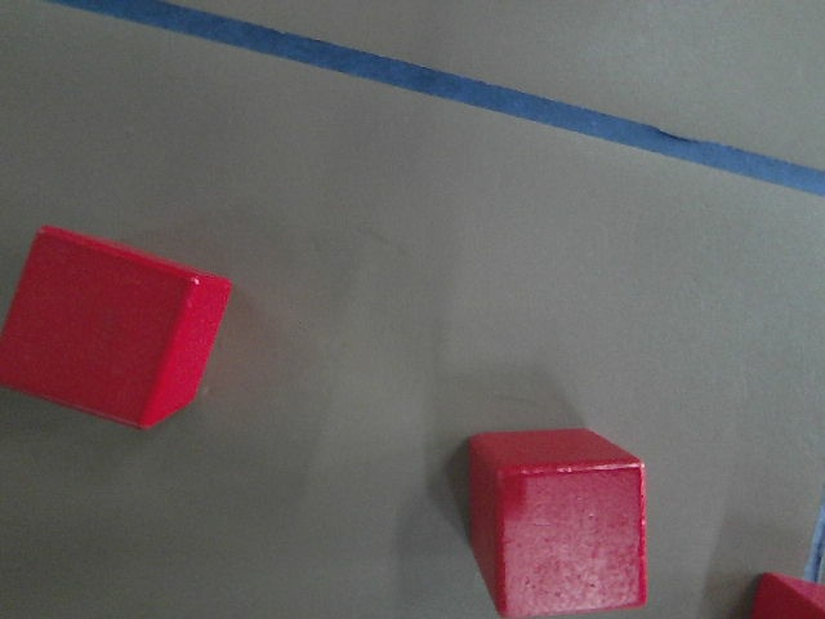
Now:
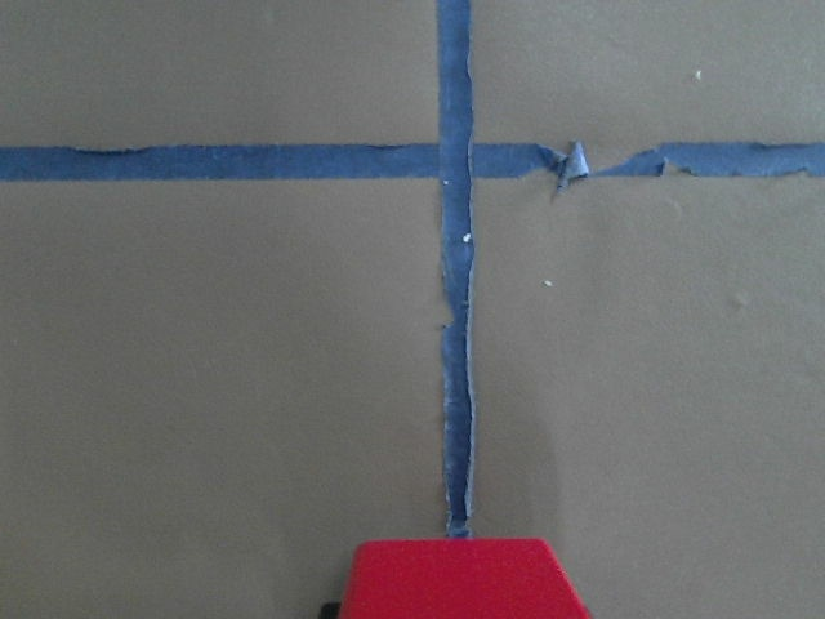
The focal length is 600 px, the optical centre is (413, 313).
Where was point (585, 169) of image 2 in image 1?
out of view
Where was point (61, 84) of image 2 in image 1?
[649, 79]
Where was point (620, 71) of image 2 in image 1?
out of view
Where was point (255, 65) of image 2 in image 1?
[779, 102]
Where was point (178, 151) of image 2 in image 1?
[717, 148]
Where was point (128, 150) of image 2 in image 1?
[684, 139]
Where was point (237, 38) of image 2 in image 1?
[772, 80]
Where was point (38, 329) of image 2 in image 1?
[598, 249]
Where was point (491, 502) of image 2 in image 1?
out of view
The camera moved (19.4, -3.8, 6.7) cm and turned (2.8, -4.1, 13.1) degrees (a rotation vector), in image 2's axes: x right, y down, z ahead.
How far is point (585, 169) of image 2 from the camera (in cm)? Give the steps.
Same point in image 1: out of view, so can't triangulate
Estimated depth ≈ 17.6 cm
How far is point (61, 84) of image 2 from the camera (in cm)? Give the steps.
Same point in image 1: (649, 79)
Lens distortion: small
Without the rotation = (649, 79) rotated by (-2.8, 4.1, -13.1) degrees = (637, 54)
Disparity in x = 637 - 61 = 576 px
Pixels from centre = 637 - 413 = 224 px
Depth = (focal length × move right - pixels from centre × move ahead) / disparity = (600 × 19.4 - 224 × 6.7) / 576 = (11640 - 1500.8) / 576 = 10139.2 / 576 = 17.6 cm
